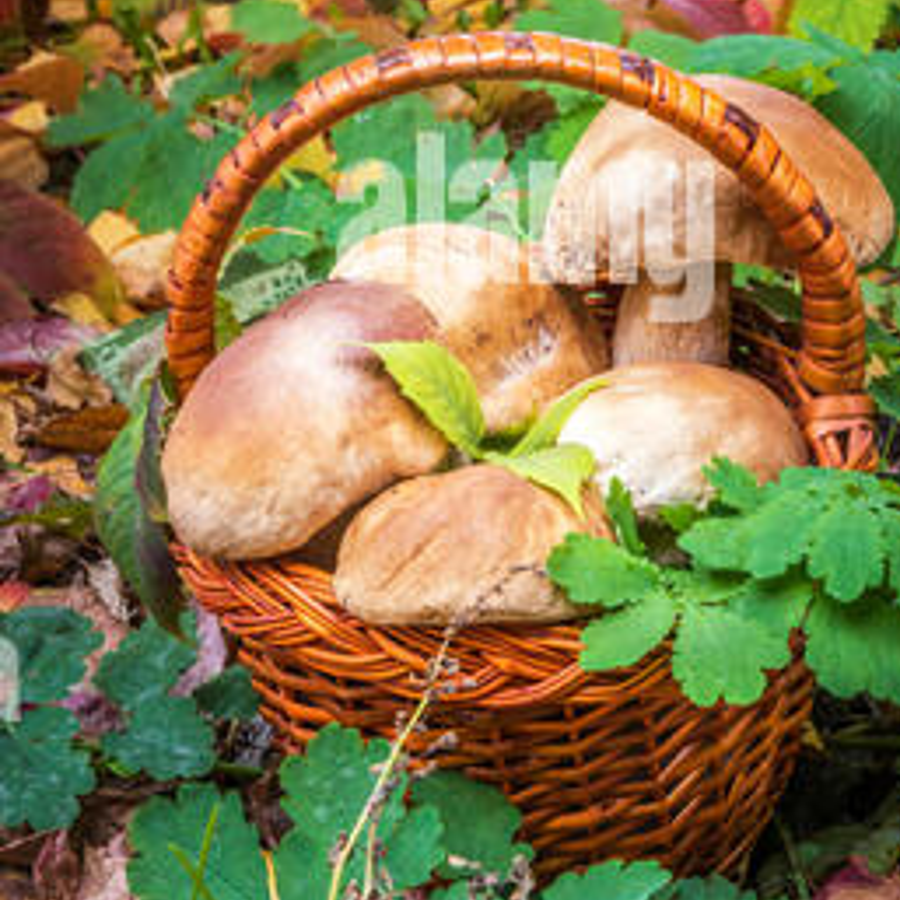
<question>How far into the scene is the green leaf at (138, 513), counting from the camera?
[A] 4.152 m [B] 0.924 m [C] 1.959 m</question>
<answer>[B]</answer>
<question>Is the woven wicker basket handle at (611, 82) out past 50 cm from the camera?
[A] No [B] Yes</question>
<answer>[B]</answer>
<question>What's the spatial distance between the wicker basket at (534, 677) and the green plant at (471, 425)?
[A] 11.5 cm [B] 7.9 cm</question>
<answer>[A]</answer>
